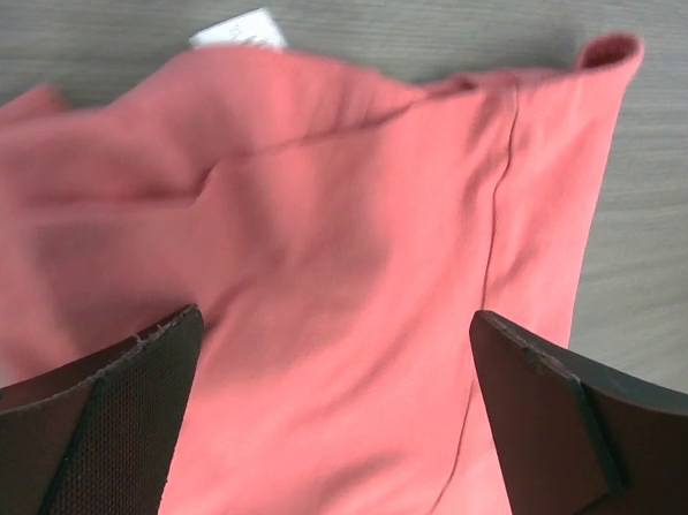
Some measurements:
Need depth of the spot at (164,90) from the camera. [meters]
It's about 0.137 m away.
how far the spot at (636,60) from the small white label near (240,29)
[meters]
About 0.163 m.
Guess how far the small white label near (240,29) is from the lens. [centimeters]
The depth is 14.2 cm.
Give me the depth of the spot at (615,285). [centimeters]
Roughly 25.6 cm from the viewpoint.
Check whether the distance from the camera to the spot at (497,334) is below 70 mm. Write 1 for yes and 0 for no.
0
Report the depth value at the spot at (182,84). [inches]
Around 5.4 in.
